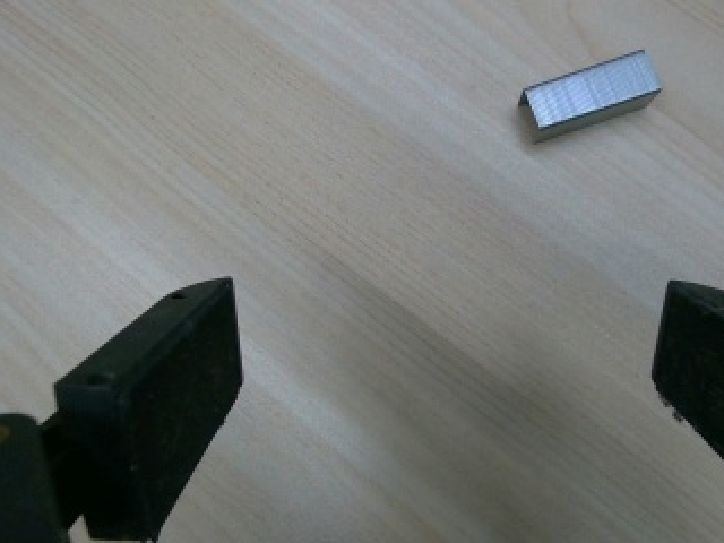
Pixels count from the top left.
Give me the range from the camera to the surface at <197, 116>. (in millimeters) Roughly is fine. 153 millimetres from the camera.
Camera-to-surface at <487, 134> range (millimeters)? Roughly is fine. Close to 139 millimetres.
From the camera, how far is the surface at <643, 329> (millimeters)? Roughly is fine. Its depth is about 126 millimetres.
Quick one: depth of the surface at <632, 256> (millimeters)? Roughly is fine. The depth is 128 millimetres.
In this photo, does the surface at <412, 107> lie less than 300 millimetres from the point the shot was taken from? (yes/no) yes
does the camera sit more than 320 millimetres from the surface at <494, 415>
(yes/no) no
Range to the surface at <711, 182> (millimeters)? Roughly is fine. 127 millimetres from the camera.
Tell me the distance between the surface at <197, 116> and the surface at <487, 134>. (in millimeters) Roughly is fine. Roughly 87 millimetres in a straight line.
